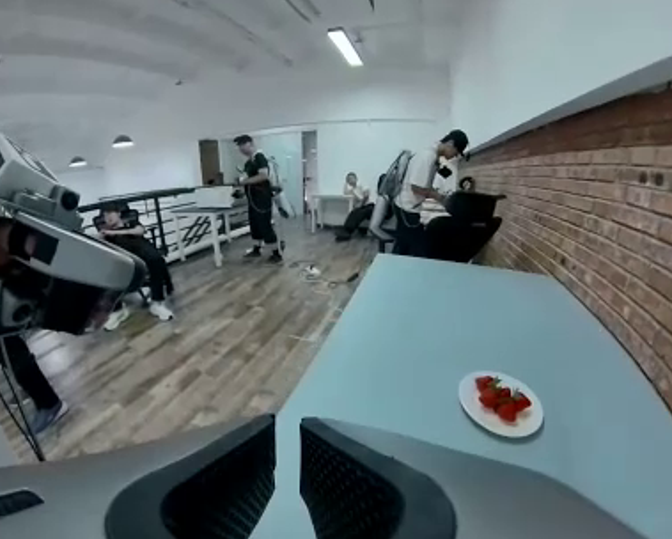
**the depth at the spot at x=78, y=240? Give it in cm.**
roughly 12.0 centimeters

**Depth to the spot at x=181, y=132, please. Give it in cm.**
roughly 452.8 centimeters

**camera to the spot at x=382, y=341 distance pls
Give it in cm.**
roughly 58.9 centimeters

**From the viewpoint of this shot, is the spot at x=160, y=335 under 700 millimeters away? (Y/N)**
N

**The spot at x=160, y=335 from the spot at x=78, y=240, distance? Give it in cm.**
roughly 201.9 centimeters

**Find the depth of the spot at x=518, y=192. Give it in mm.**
roughly 1560 millimeters

